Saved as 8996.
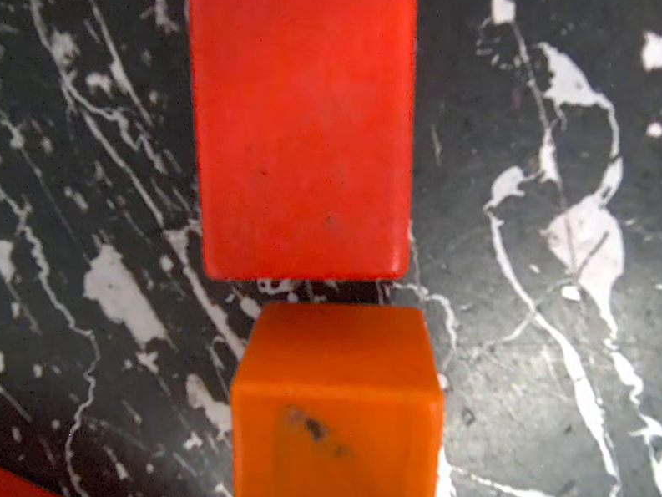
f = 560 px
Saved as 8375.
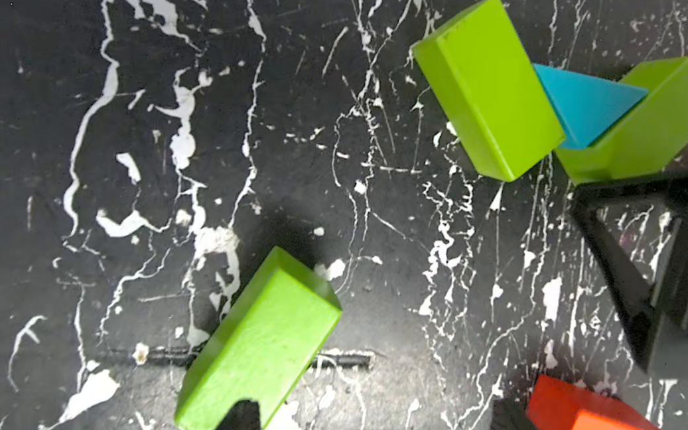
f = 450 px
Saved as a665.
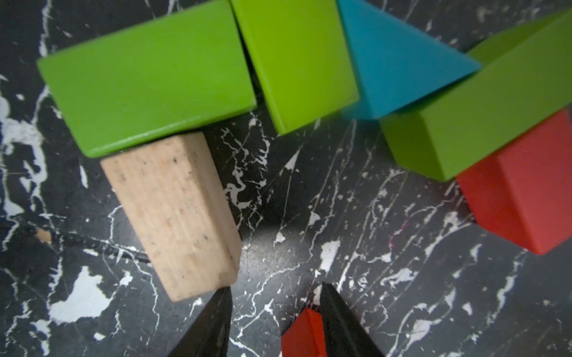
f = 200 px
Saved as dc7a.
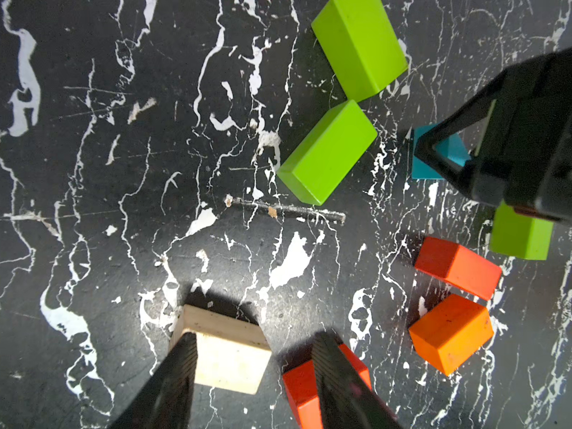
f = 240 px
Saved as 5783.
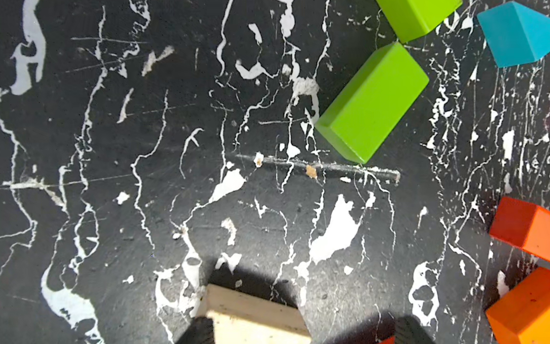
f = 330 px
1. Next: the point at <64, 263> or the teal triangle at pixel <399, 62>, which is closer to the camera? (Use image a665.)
the teal triangle at pixel <399, 62>
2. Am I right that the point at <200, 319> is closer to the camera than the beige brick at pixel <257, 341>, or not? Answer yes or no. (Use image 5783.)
yes
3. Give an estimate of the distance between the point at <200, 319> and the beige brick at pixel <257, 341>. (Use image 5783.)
9.1 cm
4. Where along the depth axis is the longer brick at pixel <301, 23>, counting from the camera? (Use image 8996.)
7.0 cm
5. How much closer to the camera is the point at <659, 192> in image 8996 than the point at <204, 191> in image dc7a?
4.8 cm
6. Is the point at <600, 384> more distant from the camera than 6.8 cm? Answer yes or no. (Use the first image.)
yes
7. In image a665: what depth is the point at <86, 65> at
6.2 cm
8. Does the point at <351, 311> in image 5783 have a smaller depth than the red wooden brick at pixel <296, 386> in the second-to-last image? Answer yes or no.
no
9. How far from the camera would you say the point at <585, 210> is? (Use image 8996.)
10.6 cm
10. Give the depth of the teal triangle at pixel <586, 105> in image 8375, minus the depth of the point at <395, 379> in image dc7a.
-7.5 cm
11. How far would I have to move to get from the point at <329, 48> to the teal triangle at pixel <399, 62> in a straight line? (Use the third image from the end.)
2.4 cm
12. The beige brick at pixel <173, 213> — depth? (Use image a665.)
7.6 cm
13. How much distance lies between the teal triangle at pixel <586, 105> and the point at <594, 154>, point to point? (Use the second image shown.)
1.9 cm
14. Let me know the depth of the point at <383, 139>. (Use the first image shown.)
7.3 cm
